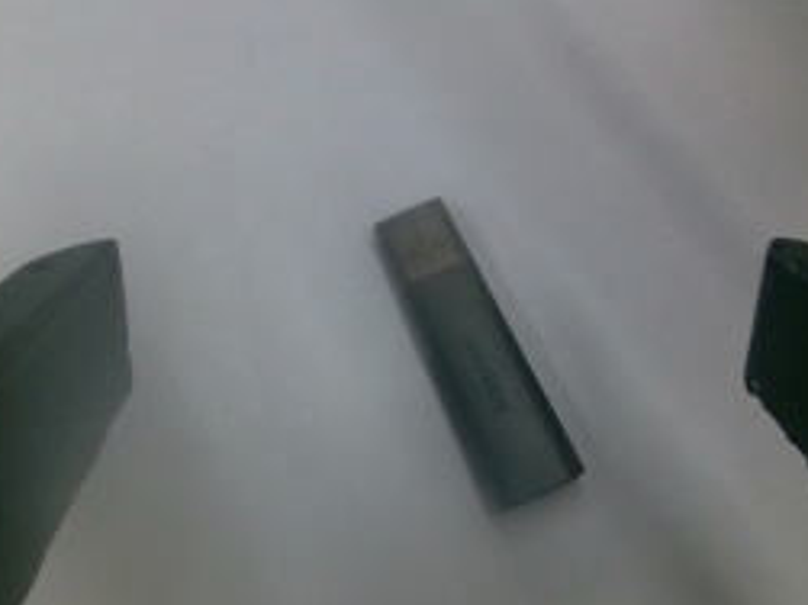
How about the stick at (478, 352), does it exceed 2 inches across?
no
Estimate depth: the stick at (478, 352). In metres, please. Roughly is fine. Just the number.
0.14
